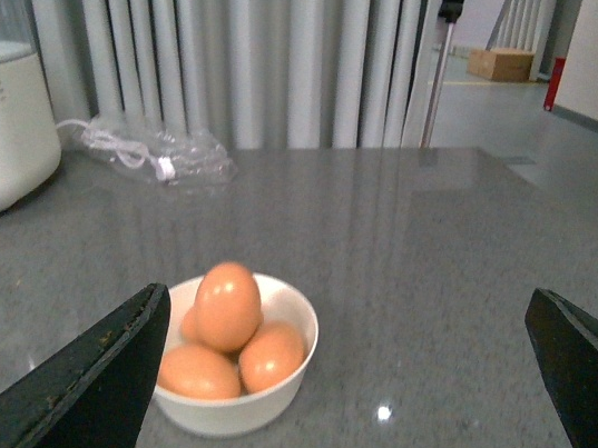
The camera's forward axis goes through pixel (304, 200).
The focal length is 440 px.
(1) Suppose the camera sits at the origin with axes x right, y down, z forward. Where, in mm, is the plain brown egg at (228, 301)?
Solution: [-47, 62, 273]
